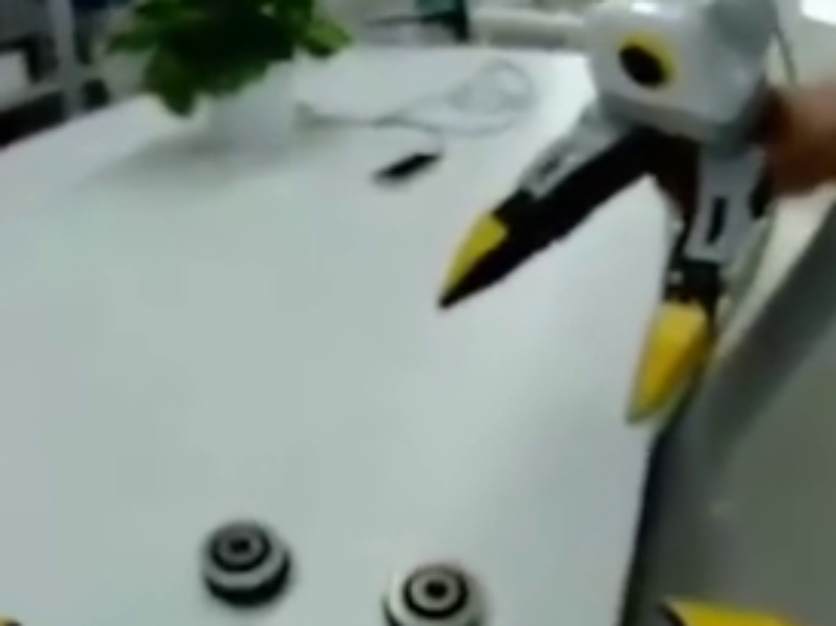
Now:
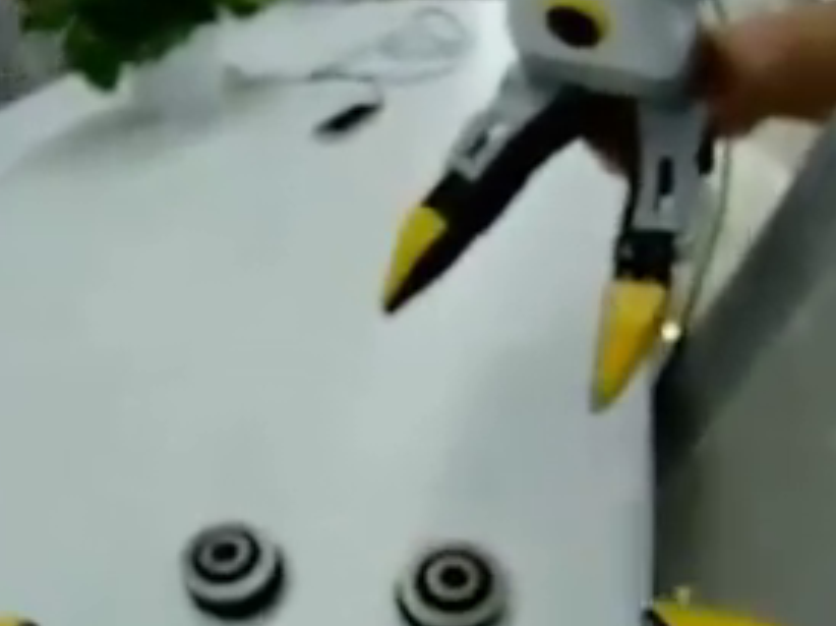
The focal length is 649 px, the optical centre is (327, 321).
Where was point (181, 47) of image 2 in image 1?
[256, 82]
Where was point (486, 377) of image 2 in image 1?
[501, 418]
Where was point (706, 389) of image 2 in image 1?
[704, 443]
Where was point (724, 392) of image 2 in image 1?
[722, 446]
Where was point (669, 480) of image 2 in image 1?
[660, 531]
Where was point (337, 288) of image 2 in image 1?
[376, 325]
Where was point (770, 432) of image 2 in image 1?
[754, 491]
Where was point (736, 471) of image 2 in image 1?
[720, 526]
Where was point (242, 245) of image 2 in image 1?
[294, 277]
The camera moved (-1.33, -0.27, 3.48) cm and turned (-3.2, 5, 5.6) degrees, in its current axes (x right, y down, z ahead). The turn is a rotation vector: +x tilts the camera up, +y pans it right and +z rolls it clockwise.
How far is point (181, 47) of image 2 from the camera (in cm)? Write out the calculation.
Same point in image 1: (256, 82)
Lens distortion: too large to triangulate
Depth: about 82.3 cm
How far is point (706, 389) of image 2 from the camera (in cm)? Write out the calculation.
Same point in image 1: (704, 443)
Lens distortion: too large to triangulate
Depth: about 31.2 cm
